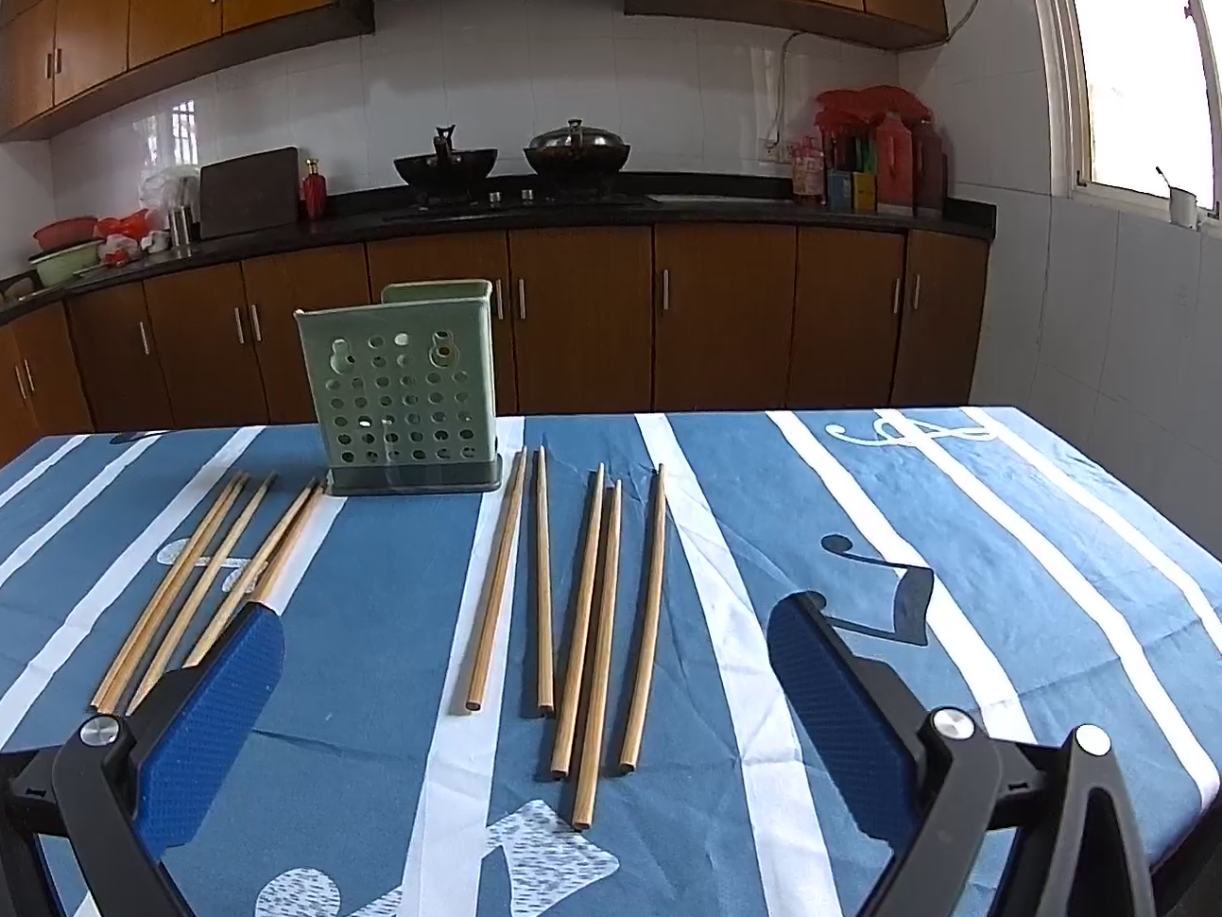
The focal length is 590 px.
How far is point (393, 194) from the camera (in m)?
1.90
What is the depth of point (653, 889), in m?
0.16
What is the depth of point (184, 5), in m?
1.27
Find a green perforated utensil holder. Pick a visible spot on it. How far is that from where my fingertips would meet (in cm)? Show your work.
Where the fingertips would meet: at (533, 597), depth ~ 12.9 cm
Green perforated utensil holder: at (399, 374), depth ~ 38.7 cm
Forward = object depth - fingertip depth = 38.7 - 12.9 = 25.8 cm
Right of the fingertips ~ -8.8 cm
Down from the fingertips ~ -7.8 cm
Distance = sqrt(forward**2 + right**2 + down**2) = sqrt(25.8**2 + (-8.8)**2 + (-7.8)**2) = 28.4 cm
